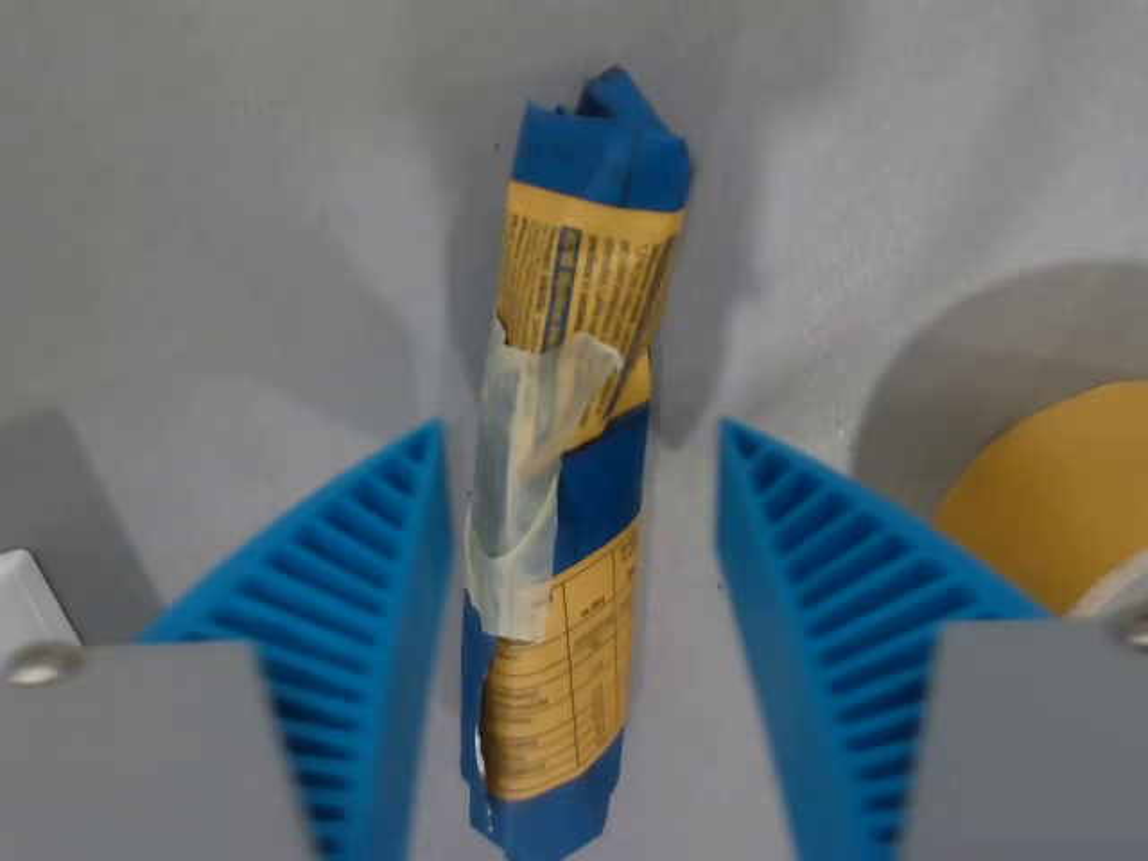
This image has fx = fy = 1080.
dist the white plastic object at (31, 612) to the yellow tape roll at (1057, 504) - 203 millimetres
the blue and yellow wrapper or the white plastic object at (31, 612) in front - The blue and yellow wrapper
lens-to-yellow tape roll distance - 197 millimetres
